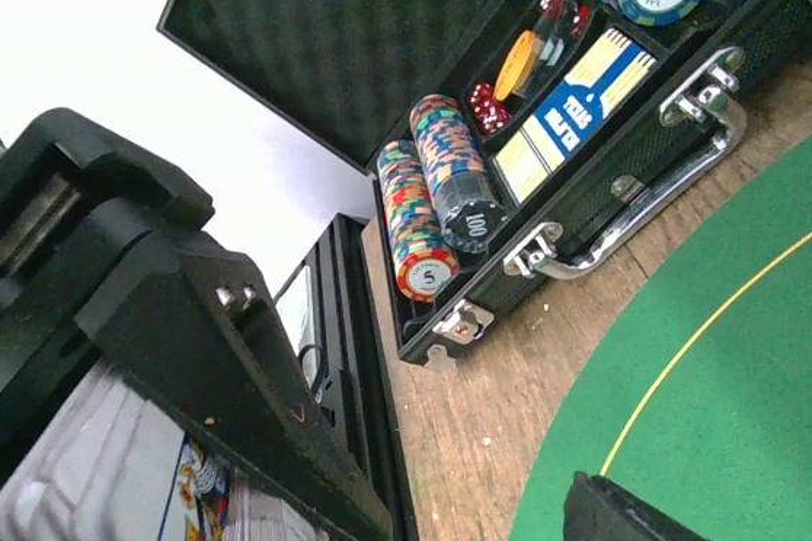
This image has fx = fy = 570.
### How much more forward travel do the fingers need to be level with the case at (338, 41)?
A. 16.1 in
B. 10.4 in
A. 16.1 in

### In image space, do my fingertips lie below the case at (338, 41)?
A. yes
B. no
A. yes

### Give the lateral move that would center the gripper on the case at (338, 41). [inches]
0.4 in left.

